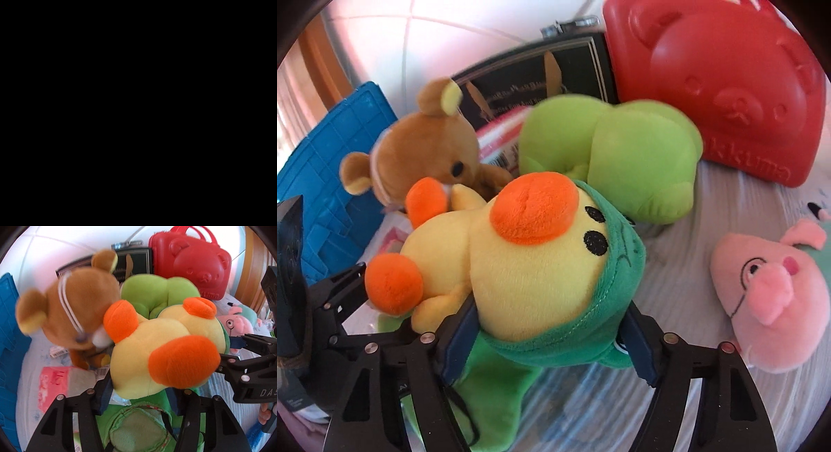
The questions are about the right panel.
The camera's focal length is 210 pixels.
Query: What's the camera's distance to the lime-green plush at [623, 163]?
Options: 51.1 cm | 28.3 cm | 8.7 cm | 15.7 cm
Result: 15.7 cm
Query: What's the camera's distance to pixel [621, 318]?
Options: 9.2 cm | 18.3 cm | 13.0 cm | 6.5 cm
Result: 9.2 cm
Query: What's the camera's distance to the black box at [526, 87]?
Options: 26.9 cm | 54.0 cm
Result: 26.9 cm
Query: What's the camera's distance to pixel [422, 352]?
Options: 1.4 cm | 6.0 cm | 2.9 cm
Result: 6.0 cm
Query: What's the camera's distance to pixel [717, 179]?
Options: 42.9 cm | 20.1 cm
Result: 20.1 cm
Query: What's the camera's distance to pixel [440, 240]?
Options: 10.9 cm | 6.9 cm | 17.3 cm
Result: 10.9 cm
